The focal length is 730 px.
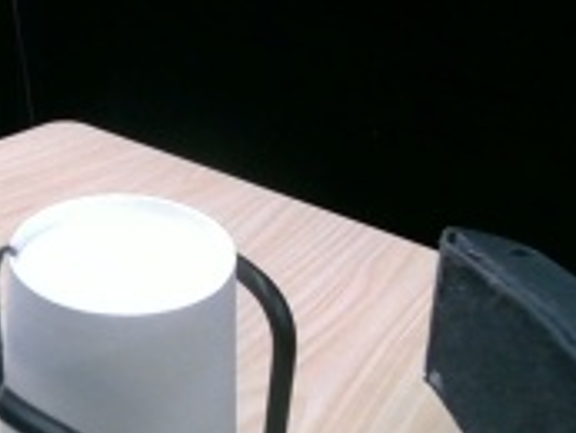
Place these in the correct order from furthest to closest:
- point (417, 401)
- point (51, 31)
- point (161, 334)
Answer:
point (51, 31), point (417, 401), point (161, 334)

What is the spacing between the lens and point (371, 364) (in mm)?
395

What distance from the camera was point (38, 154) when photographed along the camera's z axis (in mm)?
574

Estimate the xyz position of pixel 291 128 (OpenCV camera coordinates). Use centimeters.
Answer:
(0.0, -14.7, 123.8)

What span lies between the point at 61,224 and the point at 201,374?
0.05 metres

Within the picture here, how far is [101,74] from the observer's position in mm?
1412

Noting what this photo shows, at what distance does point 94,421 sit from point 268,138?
3.676 ft

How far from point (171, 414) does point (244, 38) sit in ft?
3.70

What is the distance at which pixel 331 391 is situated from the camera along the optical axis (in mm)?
370

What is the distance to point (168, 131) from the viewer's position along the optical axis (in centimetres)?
136.4

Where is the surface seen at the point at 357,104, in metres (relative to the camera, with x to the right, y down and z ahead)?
(0.102, -0.173, 1.173)

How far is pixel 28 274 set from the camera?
155 mm

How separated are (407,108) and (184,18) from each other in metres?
0.43

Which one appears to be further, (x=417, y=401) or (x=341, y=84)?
(x=341, y=84)

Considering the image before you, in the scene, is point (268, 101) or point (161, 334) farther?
point (268, 101)

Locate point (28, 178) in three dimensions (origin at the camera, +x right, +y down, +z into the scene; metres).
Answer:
(-0.199, -0.030, 0.531)

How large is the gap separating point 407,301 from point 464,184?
703mm

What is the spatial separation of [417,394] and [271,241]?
0.16m

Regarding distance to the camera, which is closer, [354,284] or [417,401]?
[417,401]

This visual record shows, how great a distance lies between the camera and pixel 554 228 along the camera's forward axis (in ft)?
3.54

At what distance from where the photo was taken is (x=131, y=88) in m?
1.38

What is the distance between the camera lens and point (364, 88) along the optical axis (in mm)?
1162

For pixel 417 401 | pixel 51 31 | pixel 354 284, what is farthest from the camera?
pixel 51 31
